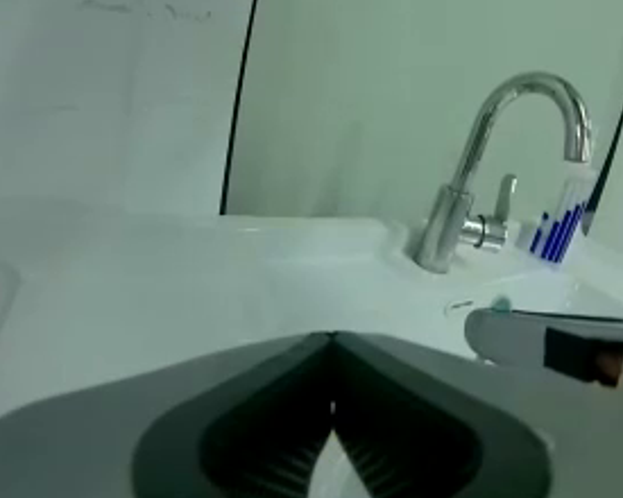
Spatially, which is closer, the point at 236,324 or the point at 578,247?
the point at 236,324

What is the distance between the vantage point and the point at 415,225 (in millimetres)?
443

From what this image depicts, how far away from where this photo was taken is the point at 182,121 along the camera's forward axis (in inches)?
11.87

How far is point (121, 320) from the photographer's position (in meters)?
0.276

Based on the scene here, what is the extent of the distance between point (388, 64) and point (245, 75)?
0.834 feet

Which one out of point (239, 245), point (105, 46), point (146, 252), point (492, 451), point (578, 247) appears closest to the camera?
point (492, 451)

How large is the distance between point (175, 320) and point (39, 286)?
0.129m

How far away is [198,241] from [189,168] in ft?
0.238

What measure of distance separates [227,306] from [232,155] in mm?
253

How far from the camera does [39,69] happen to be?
232mm

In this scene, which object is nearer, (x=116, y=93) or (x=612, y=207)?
(x=116, y=93)

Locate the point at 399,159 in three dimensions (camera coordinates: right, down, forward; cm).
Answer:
(17.0, -16.9, 62.3)

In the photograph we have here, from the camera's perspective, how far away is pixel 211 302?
12.47 inches

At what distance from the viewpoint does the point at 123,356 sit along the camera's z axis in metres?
0.255

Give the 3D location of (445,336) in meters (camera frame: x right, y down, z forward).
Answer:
(0.156, 0.108, 0.394)

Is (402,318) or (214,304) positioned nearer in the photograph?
(214,304)

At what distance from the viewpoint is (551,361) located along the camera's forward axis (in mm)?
137

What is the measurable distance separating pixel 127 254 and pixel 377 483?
0.958ft

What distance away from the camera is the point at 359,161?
588mm

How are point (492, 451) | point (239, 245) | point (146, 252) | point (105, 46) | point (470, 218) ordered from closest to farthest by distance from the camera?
point (492, 451)
point (105, 46)
point (146, 252)
point (239, 245)
point (470, 218)

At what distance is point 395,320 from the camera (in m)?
0.359

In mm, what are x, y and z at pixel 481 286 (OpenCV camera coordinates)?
(223, 56, 428)

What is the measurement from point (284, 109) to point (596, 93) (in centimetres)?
118.3
